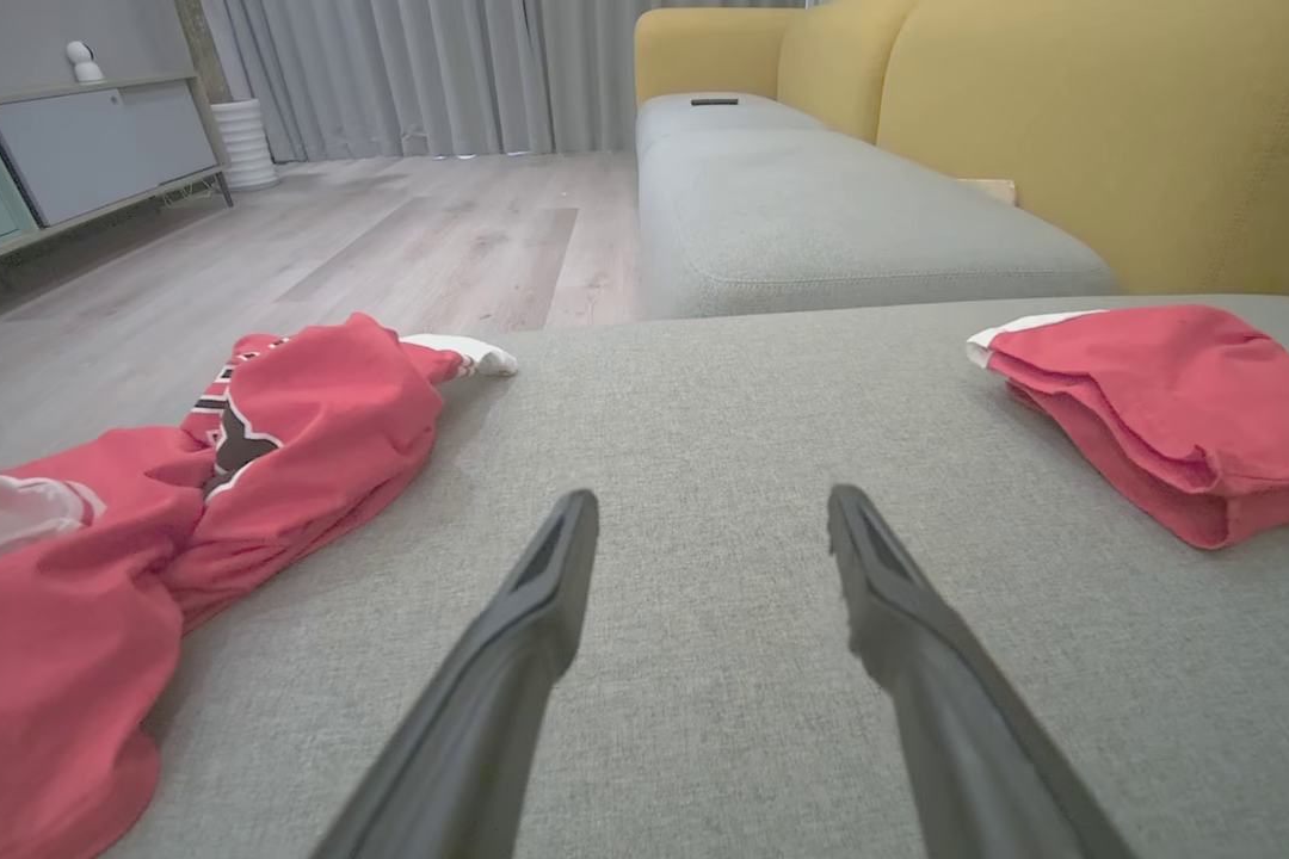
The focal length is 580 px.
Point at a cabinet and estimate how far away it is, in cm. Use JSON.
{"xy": [88, 144], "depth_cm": 170.3}
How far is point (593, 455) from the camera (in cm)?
29.3
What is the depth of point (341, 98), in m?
3.170
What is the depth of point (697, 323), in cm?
45.2
